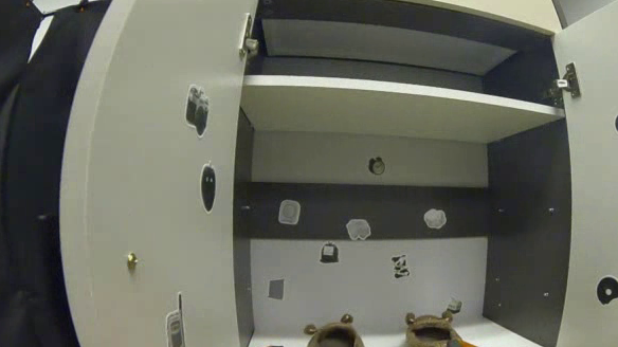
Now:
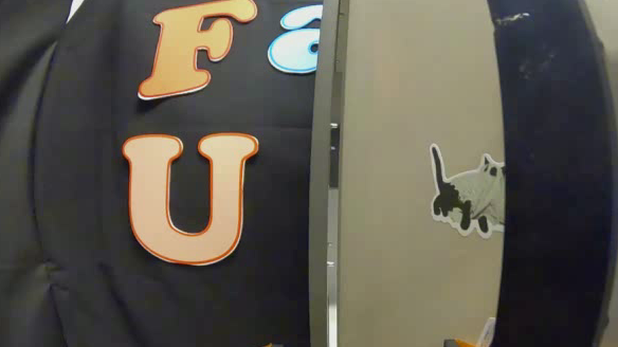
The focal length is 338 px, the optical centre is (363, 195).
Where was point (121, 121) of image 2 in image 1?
hidden
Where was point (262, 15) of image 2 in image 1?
hidden
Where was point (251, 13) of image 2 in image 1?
hidden
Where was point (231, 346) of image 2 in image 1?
out of view
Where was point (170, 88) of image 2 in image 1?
hidden
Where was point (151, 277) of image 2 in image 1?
hidden
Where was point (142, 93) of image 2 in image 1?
hidden
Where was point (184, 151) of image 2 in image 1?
hidden
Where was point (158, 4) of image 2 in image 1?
hidden
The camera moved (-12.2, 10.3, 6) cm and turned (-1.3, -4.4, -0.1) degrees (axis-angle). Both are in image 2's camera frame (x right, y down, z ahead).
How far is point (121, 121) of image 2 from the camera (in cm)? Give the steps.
Match in image 1: hidden, so can't triangulate
Estimated depth ≈ 62.7 cm
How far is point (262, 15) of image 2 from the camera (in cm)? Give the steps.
Match in image 1: hidden, so can't triangulate
Estimated depth ≈ 70.5 cm
